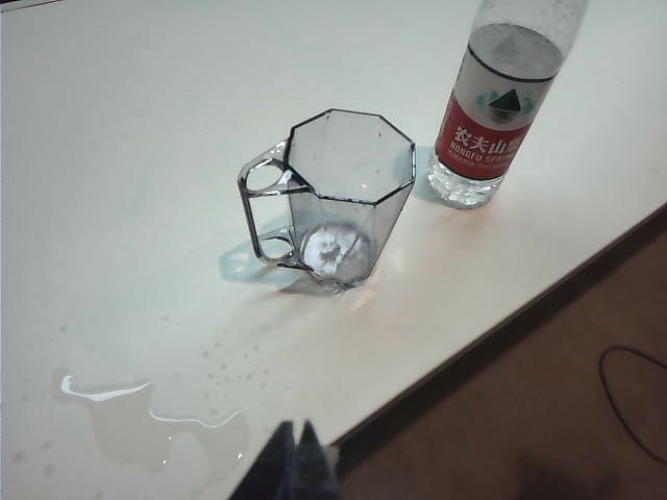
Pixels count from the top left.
The side of the gripper that the bottle at (495, 116) is on is the right.
The remaining forward travel before the fingers are even with the mug at (339, 199) is 0.182 meters.
The left/right displacement of the mug at (339, 199) relative to the tool tip is 0.006 meters to the right.
To be level with the bottle at (495, 116), the gripper must still advance 0.273 meters.
